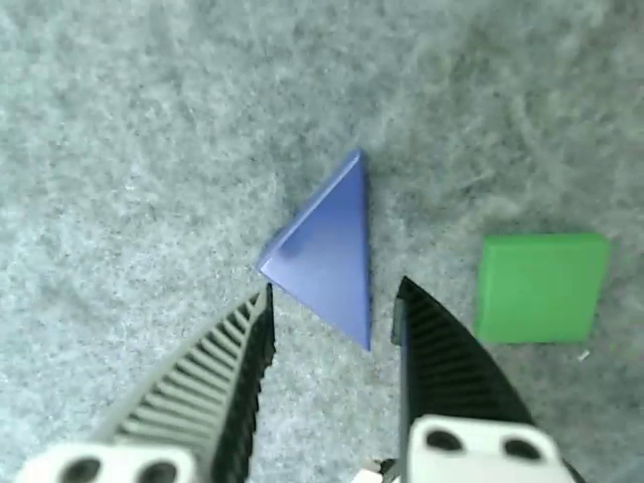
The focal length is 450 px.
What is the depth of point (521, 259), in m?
0.138
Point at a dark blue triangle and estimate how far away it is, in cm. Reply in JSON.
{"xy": [327, 253], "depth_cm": 13.9}
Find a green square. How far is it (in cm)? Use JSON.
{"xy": [542, 287], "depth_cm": 14.1}
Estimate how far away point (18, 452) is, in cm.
17.9
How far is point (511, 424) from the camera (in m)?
0.079
